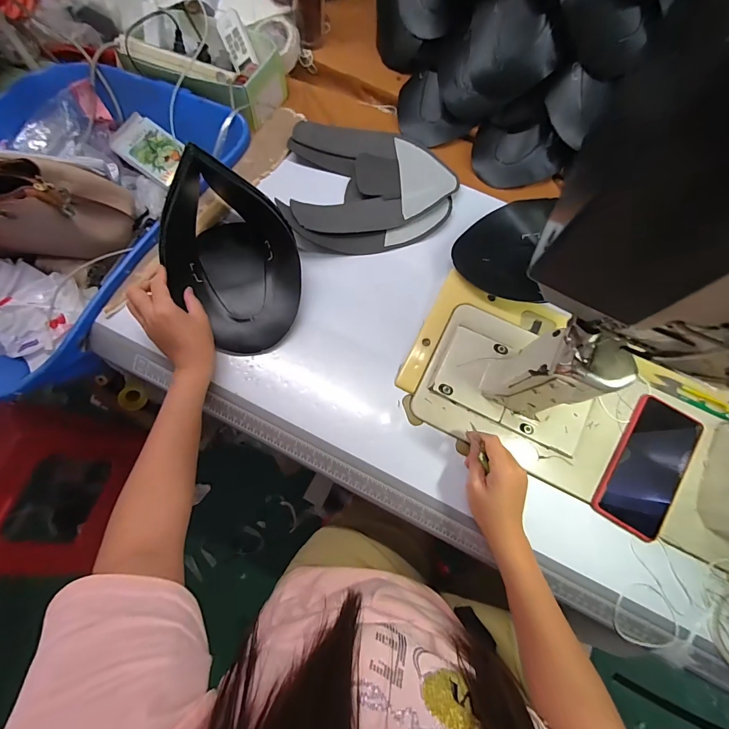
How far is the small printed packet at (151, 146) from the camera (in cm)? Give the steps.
Endpoints: (119, 127), (176, 169)
True size ≈ 14.1 cm
Size in the image = √((176 − 119)² + (169 − 127)²) = 71 px
Focal length ≈ 380 px
Distance = focal length × true size ÷ size in the image = 380 × 14.1 ÷ 71 = 75.5 cm
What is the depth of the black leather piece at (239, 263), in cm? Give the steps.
Endpoints: (227, 166), (228, 354)
True size ≈ 24.7 cm
Size in the image = √((228 − 227)² + (354 − 166)²) = 188 px
Distance = focal length × true size ÷ size in the image = 380 × 24.7 ÷ 188 = 49.9 cm
